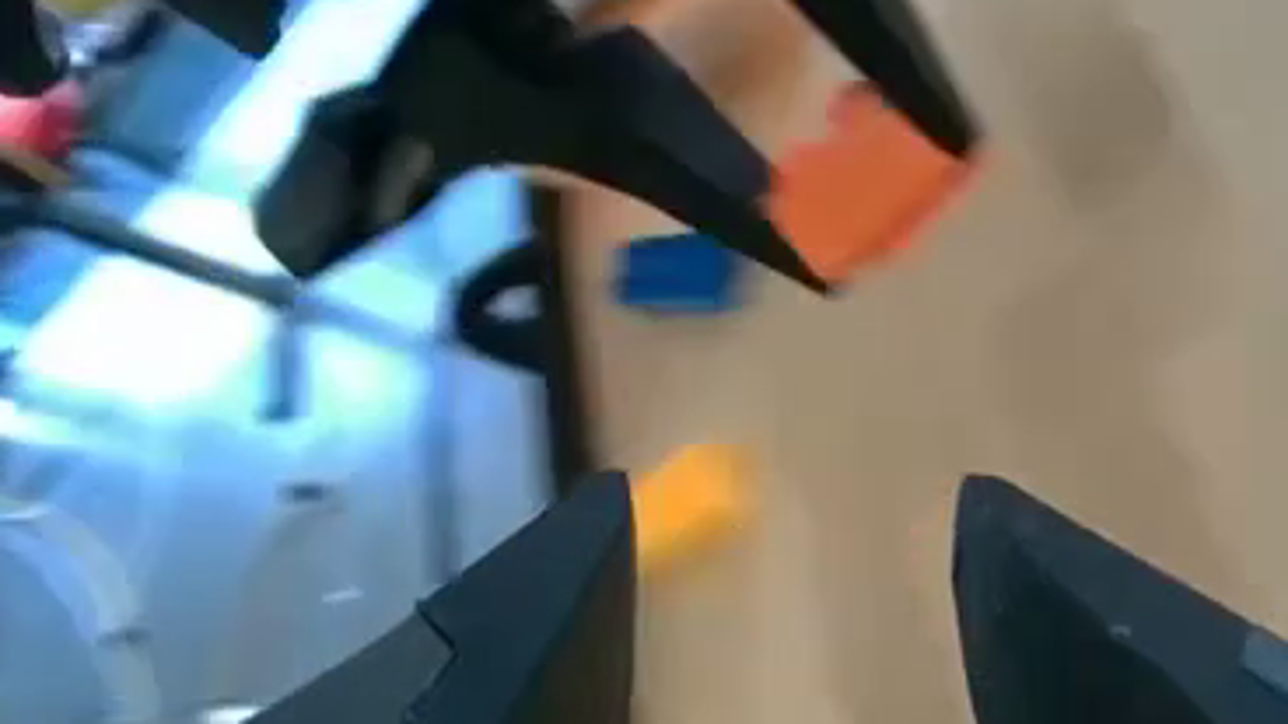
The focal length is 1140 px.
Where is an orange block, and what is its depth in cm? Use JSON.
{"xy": [869, 180], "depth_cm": 20.9}
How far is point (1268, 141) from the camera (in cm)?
34.8
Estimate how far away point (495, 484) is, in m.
2.103
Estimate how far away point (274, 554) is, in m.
2.655
